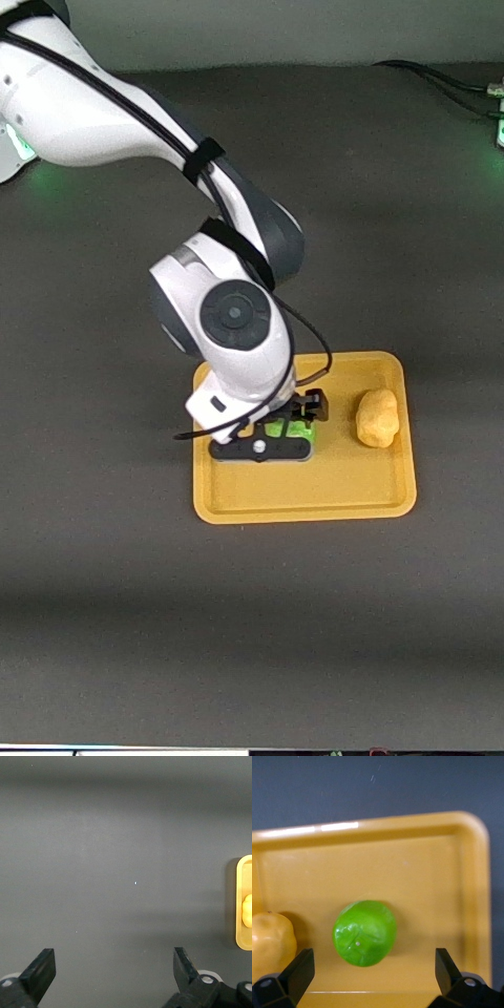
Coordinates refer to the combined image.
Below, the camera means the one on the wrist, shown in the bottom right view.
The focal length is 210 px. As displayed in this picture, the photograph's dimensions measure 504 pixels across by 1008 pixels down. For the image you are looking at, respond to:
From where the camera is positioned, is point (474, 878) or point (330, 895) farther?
point (330, 895)

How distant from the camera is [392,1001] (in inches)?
11.40

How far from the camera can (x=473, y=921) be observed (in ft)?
0.82

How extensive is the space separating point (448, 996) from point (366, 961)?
144 mm

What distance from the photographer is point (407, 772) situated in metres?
0.26

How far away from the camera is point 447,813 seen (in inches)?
9.12

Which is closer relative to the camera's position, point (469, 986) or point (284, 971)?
point (469, 986)

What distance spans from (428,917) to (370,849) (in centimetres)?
12.0

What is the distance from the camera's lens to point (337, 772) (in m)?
0.27

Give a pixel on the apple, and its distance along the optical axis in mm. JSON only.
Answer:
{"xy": [364, 933], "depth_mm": 219}

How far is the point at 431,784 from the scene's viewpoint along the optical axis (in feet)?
0.84

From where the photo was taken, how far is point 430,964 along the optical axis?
28.5 cm

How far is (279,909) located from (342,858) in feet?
0.40

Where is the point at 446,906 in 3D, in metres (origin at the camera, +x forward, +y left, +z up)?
(0.272, -0.091, -0.032)

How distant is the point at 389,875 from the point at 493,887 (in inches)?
5.39

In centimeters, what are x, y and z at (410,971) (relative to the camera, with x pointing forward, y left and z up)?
(29.0, -4.6, -12.7)

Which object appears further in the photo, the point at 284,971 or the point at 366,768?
the point at 366,768

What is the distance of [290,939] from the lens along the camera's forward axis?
275mm
